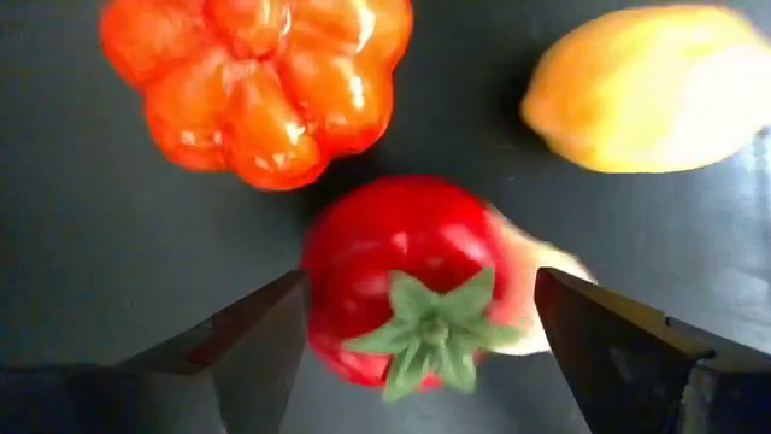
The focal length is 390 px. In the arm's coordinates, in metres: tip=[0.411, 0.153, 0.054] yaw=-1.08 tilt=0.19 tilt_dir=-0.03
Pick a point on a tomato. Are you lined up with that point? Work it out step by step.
Tomato: at (410, 277)
Where the gripper would land: (431, 284)
Offset right in the picture ≈ -0.007 m
Offset up in the picture ≈ 0.005 m
Picture right, in the arm's axes = (cos(yaw), sin(yaw)) = (cos(-1.08), sin(-1.08)) = (0.471, -0.882)
Picture up, in the arm's axes = (-sin(yaw), cos(yaw)) = (0.882, 0.471)
Move = offset right × picture right + offset up × picture up = -0.007 × (0.471, -0.882) + 0.005 × (0.882, 0.471) = (0.001, 0.009) m
Target = tip + move = (0.411, 0.153) + (0.001, 0.009) = (0.412, 0.162) m
Distance to move = √(0.001² + 0.009²) = 0.009 m
Lined up (within 0.02 m)? 0.009 < 0.02, so yes
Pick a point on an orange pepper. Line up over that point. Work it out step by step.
Orange pepper: at (260, 78)
Where the gripper would land: (431, 284)
Offset right in the picture ≈ -0.042 m
Offset up in the picture ≈ 0.053 m
Picture right, in the arm's axes = (cos(yaw), sin(yaw)) = (cos(-1.08), sin(-1.08)) = (0.471, -0.882)
Picture up, in the arm's axes = (-sin(yaw), cos(yaw)) = (0.882, 0.471)
Move = offset right × picture right + offset up × picture up = -0.042 × (0.471, -0.882) + 0.053 × (0.882, 0.471) = (0.027, 0.062) m
Target = tip + move = (0.411, 0.153) + (0.027, 0.062) = (0.438, 0.215) m
Distance to move = √(0.027² + 0.062²) = 0.068 m
Lined up already (within 0.02 m)? 0.068 ≥ 0.02, so no
